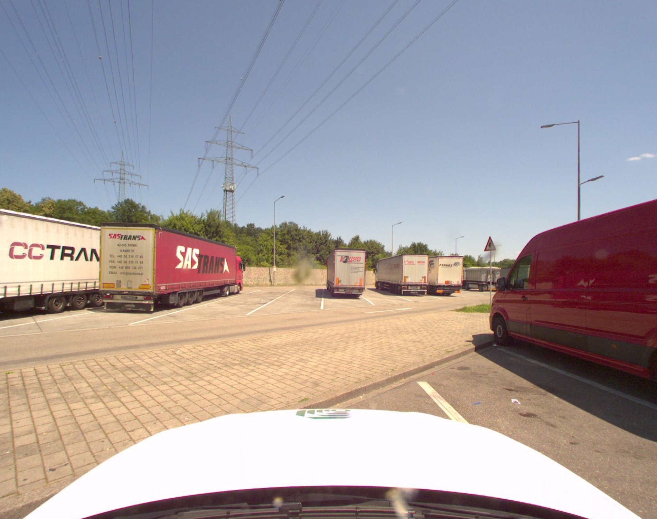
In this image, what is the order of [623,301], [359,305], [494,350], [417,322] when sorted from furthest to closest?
[359,305], [417,322], [494,350], [623,301]

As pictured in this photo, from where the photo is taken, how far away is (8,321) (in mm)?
11853

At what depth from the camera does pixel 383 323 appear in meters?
10.8

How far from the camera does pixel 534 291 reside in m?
6.70

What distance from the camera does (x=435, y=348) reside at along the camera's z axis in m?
7.20

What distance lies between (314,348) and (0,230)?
41.6ft

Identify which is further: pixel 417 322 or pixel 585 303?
pixel 417 322

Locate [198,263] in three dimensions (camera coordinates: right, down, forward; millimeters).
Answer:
(-7863, 243, 19914)

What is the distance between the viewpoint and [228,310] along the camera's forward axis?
55.7 feet

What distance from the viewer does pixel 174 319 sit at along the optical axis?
13625mm

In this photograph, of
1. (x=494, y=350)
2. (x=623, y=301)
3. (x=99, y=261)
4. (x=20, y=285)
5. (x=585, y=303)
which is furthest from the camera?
(x=99, y=261)

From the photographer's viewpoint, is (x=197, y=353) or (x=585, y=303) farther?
(x=197, y=353)

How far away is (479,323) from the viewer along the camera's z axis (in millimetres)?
11274

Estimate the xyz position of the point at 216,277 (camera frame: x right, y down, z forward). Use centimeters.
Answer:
(-791, 125, 2322)

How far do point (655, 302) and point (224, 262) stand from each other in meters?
23.9

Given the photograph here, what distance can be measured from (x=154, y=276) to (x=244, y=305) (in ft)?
20.3

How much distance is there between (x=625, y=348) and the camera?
4.45m

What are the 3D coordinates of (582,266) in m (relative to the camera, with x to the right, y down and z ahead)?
(4.00, 0.13, 5.44)

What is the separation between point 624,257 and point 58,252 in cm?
1842

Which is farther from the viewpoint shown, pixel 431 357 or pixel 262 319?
pixel 262 319

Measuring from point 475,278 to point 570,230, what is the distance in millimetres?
46089

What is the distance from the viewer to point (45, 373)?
4.88 m

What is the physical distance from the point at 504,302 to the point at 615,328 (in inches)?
131
